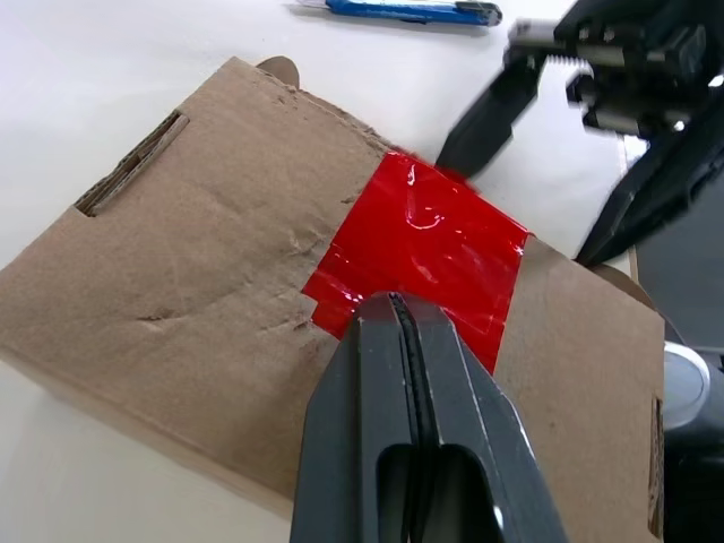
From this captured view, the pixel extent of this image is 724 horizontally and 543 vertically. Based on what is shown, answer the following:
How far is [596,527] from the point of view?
0.10 metres

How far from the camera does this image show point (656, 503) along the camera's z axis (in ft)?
0.35

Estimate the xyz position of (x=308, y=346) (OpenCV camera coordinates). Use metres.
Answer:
(-0.012, 0.016, 0.096)

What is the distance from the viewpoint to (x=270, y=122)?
0.12 metres

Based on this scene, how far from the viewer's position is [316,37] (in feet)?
0.71

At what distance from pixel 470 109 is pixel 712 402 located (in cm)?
26.3

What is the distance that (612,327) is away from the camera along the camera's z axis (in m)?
0.12

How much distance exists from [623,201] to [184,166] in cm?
13.4

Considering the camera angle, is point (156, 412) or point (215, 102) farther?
point (215, 102)

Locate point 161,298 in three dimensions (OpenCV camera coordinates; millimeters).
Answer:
(-41, 5, 90)

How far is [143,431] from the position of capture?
80mm

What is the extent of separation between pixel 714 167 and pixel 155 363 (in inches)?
6.46

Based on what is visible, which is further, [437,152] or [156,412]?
[437,152]

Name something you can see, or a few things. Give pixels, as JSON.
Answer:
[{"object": "slim blue plastic cutter", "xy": [396, 13]}]

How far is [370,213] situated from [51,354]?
0.08m

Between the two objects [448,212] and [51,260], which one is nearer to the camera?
[51,260]

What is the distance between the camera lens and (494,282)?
0.391ft

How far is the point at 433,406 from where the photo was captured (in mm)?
61
